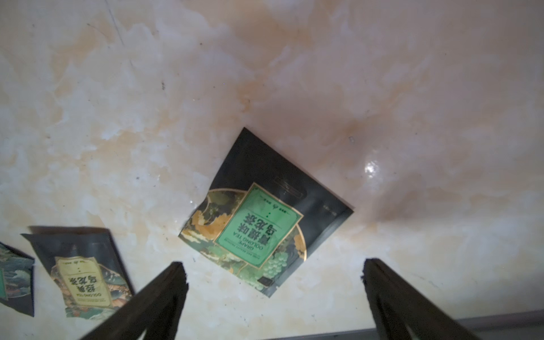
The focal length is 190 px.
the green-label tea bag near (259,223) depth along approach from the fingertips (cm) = 3.7
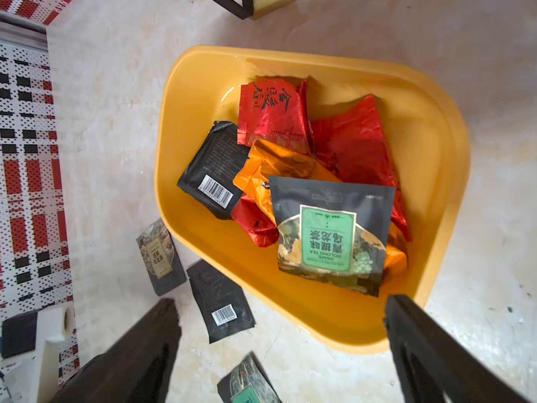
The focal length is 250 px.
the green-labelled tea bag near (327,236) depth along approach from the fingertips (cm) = 8.2
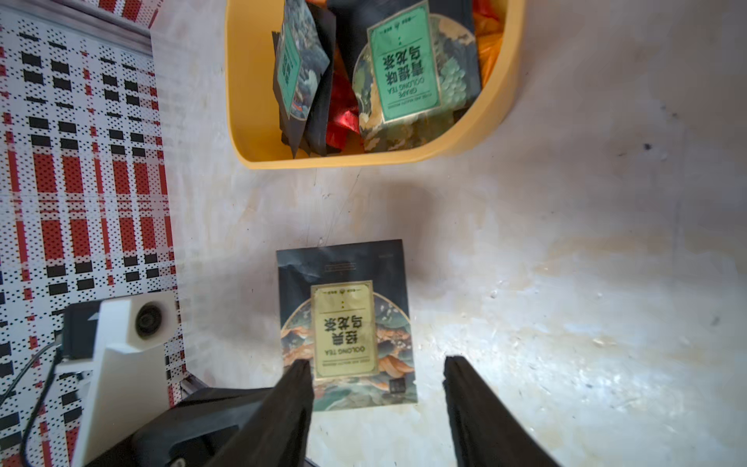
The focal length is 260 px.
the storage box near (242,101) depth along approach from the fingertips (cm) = 21.1
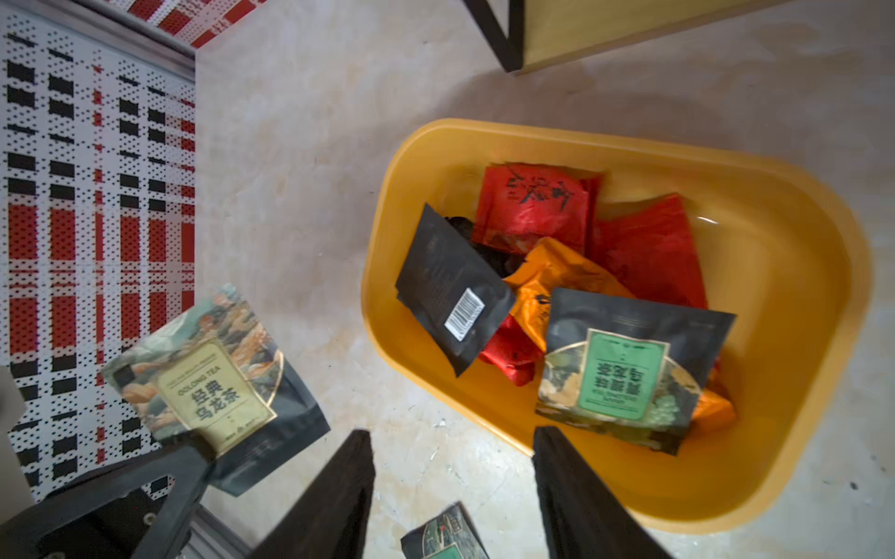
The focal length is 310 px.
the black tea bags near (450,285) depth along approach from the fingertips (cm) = 13.0
